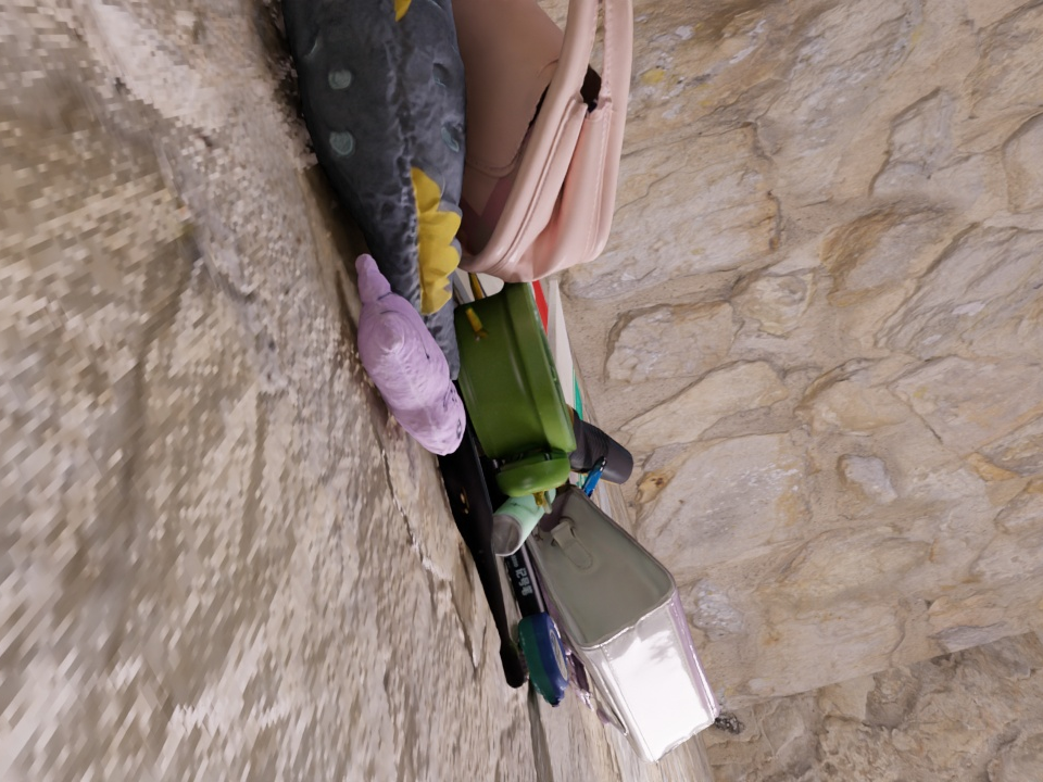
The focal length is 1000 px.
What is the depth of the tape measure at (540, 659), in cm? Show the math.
Edge pixels: (532, 614), (558, 705)
Actual size across the line of sight: about 6.4 cm
Size in the image = sqrt((558 - 532)^2 + (705 - 614)^2) = 95 px
Distance = focal length * actual size / size in the image = 1000 * 6.4 / 95 = 67.4 cm
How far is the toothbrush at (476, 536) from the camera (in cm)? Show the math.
Edge pixels: (457, 448), (525, 682)
Actual size across the line of sight: about 14.6 cm
Size in the image = sqrt((525 - 457)^2 + (682 - 448)^2) = 244 px
Distance = focal length * actual size / size in the image = 1000 * 14.6 / 244 = 59.8 cm
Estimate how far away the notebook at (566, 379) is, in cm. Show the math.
Edge pixels: (550, 277), (582, 482)
Actual size across the line of sight: about 19.3 cm
Size in the image = sqrt((582 - 550)^2 + (482 - 277)^2) = 207 px
Distance = focal length * actual size / size in the image = 1000 * 19.3 / 207 = 93.2 cm
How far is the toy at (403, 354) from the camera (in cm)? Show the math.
Edge pixels: (355, 260), (462, 439)
Actual size across the line of sight: about 10.8 cm
Size in the image = sqrt((462 - 355)^2 + (439 - 260)^2) = 209 px
Distance = focal length * actual size / size in the image = 1000 * 10.8 / 209 = 51.7 cm
